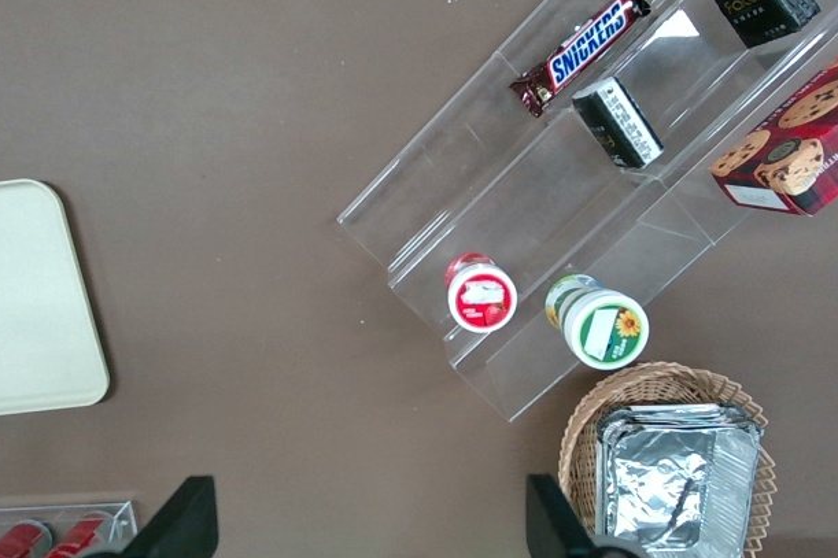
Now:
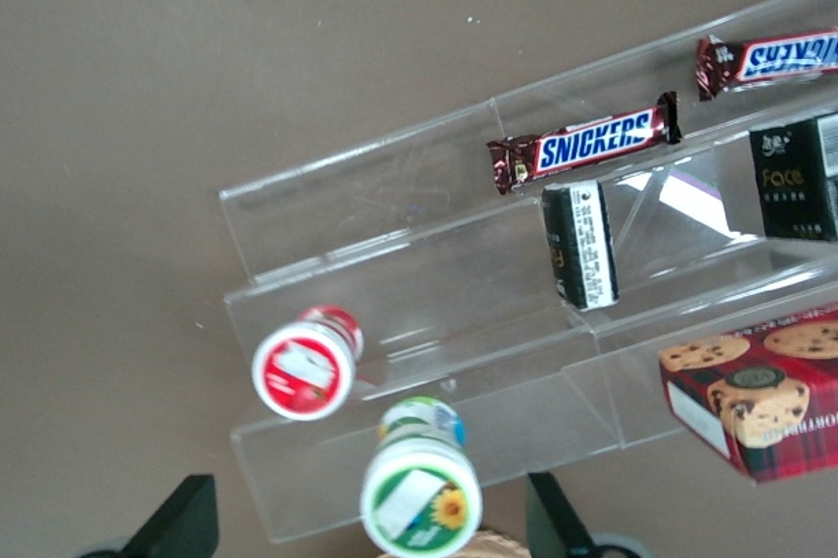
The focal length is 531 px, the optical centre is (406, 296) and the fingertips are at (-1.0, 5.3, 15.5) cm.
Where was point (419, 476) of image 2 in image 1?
[600, 313]
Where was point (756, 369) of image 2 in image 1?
[780, 145]
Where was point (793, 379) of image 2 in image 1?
[807, 139]
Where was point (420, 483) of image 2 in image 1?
[603, 317]
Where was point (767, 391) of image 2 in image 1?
[793, 155]
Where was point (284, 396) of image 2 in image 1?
[479, 320]
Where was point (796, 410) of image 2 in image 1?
[817, 157]
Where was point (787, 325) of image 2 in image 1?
[790, 105]
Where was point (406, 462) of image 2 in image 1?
[588, 310]
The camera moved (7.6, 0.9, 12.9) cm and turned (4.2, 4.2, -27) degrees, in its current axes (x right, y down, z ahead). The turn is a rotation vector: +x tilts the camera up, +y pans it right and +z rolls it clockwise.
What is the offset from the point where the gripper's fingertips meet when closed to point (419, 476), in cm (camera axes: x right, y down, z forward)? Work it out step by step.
Match in image 1: (600, 313)
Lens distortion: small
With the camera's turn undone = (600, 313) rotated by (-4.2, -4.2, 27) degrees = (523, 426)
Disparity in x = 523 - 419 = 104 px
Pixels from centre = 523 - 406 = 117 px
Depth = (focal length * move right - pixels from centre * move ahead) / disparity = (531 * 7.6 - 117 * 12.9) / 104 = (4035.6 - 1509.3) / 104 = 2526.3 / 104 = 24.3 cm
Right of the camera = (x - centre x) * depth / focal length = (419 - 406) * 24.3 / 531 = 0.6 cm
Down from the camera = (y - centre y) * depth / focal length = (476 - 296) * 24.3 / 531 = 8.2 cm
From the fingertips = (right, down, depth) - fingertips = (0.6, 8.2, 24.3) - (-1.0, 5.3, 15.5) = (1.6, 2.9, 8.8) cm
Would the fingertips close on that exact spot? no
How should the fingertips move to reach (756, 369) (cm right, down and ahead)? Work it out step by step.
Match in image 1: (780, 145)
Lens distortion: small, but the point shifts too little to triangulate reliably
Estimated depth ≈ 25.4 cm
Right of the camera ≈ 16.9 cm
Down from the camera ≈ 3.5 cm
From the fingertips = (right, down, depth) - fingertips = (16.9, 3.5, 25.4) - (-1.0, 5.3, 15.5) = (17.9, -1.8, 9.9) cm
Would the fingertips close on that exact spot? no
